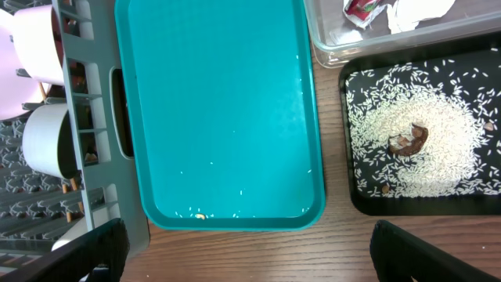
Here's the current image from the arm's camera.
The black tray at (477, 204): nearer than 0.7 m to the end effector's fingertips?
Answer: Yep.
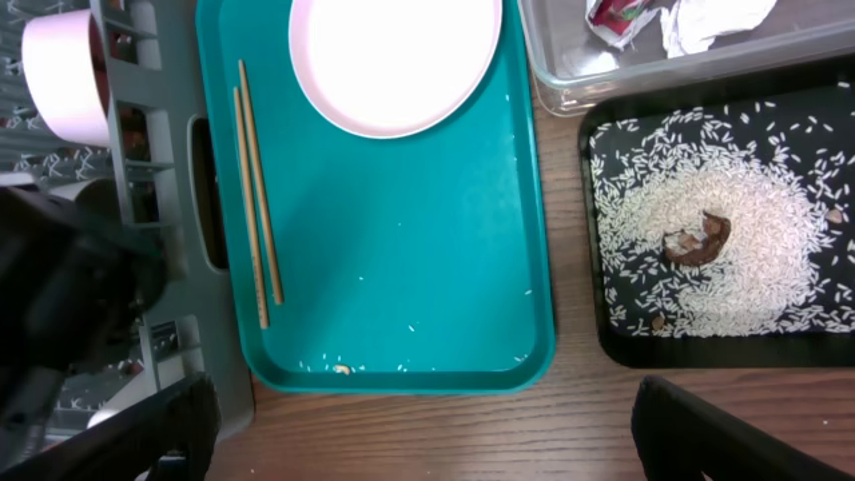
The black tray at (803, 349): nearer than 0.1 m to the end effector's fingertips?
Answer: Nope.
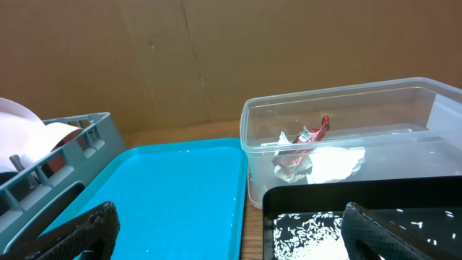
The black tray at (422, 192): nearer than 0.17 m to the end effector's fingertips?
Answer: Nope.
